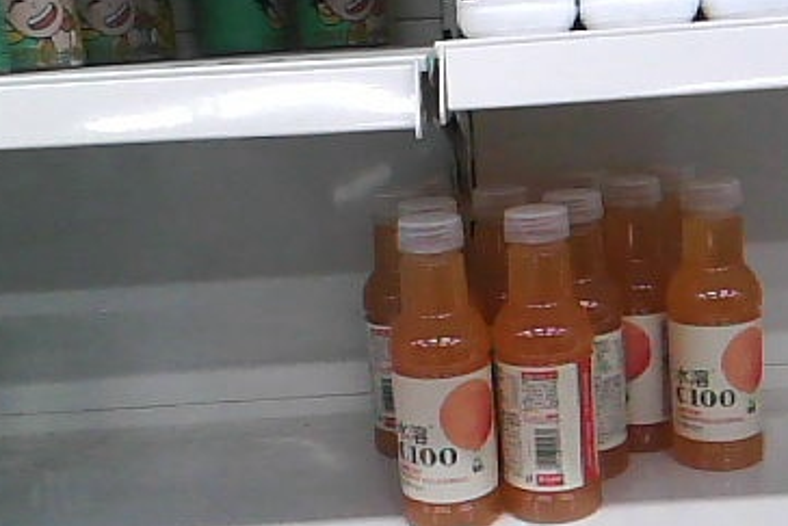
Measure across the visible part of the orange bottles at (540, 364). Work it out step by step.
True size: about 5.5 cm
Endpoints: (498, 367), (589, 361)
Apparent size = sqrt((589 - 498)^2 + (367 - 361)^2) = 91 px
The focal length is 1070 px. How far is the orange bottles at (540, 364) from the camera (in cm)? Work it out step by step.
Depth = focal length * true size / apparent size = 1070 * 5.5 / 91 = 64.7 cm
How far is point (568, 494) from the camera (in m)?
0.668
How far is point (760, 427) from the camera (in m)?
0.744
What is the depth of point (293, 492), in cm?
74.9
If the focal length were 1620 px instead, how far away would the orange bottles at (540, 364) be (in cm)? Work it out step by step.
Depth = focal length * true size / apparent size = 1620 * 5.5 / 91 = 97.9 cm
